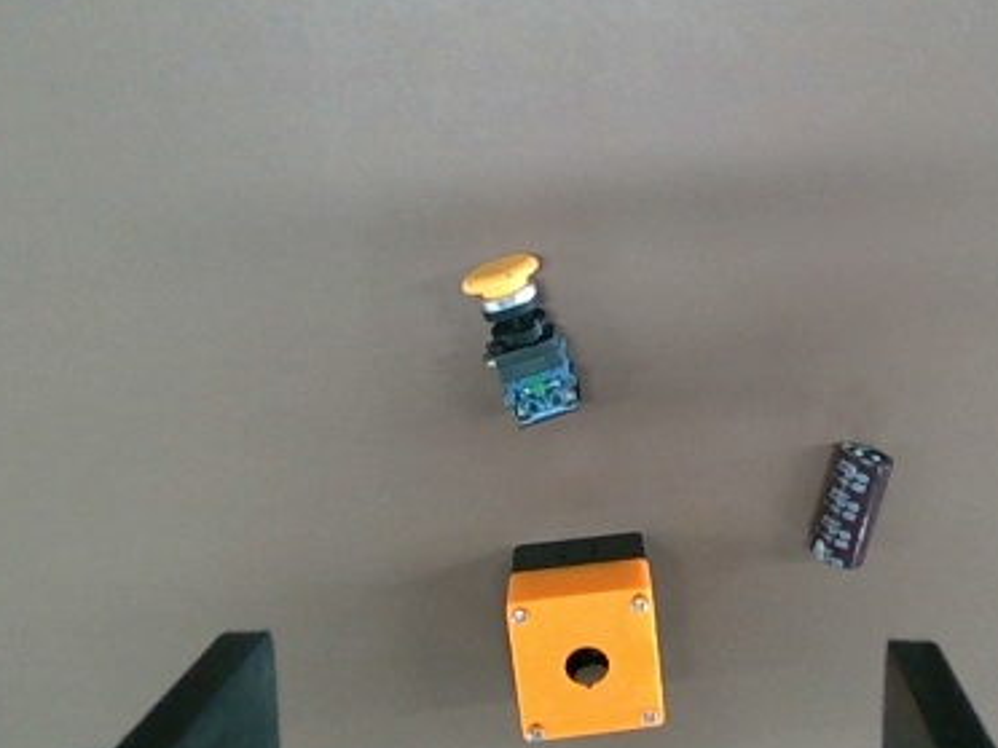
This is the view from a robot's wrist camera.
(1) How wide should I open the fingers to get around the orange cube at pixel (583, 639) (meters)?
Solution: Maybe 0.073 meters.
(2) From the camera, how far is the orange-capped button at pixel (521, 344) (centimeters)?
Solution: Its depth is about 51.2 centimeters.
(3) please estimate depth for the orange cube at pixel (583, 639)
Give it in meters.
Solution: The orange cube at pixel (583, 639) sits about 0.510 meters away.
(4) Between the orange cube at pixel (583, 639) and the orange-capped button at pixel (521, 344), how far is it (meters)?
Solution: 0.148 meters or so.
